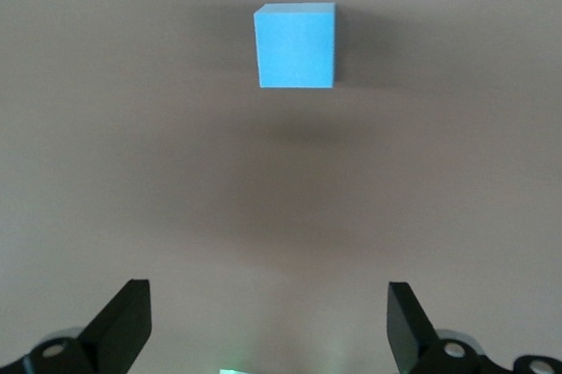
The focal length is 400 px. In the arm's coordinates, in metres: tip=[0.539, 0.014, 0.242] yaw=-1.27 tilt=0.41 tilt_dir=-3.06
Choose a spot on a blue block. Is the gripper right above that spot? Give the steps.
Blue block: pixel (294, 31)
Spot straight below the gripper: (309, 78)
Gap right in the image ≈ -0.007 m
Gap up in the image ≈ 0.061 m
Image right, in the arm's axes = (cos(yaw), sin(yaw)) = (cos(-1.27), sin(-1.27)) = (0.296, -0.955)
Image up, in the arm's axes = (-sin(yaw), cos(yaw)) = (0.955, 0.296)
Move = gap right * image right + gap up * image up = -0.007 * (0.296, -0.955) + 0.061 * (0.955, 0.296) = (0.056, 0.025) m
New position = tip + move = (0.539, 0.014) + (0.056, 0.025) = (0.595, 0.039) m
Distance to move = sqrt(0.056^2 + 0.025^2) = 0.061 m
Lined up (within 0.02 m)? 0.061 >= 0.02, so no
